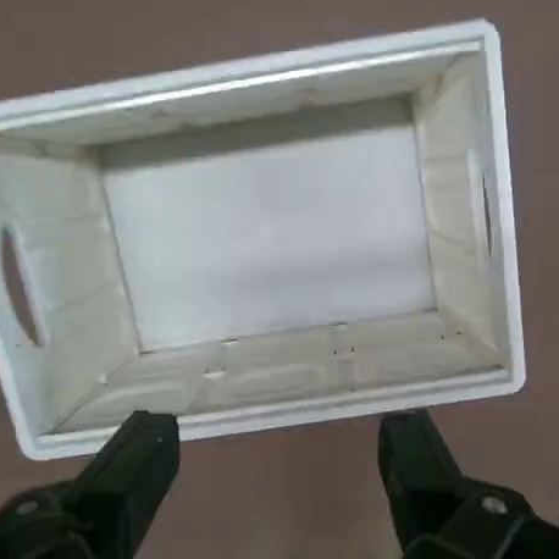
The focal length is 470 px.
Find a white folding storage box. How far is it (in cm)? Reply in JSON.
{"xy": [261, 242], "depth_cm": 54.5}
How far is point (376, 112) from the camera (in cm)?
51.6
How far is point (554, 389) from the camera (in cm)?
61.4
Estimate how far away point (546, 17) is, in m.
0.528
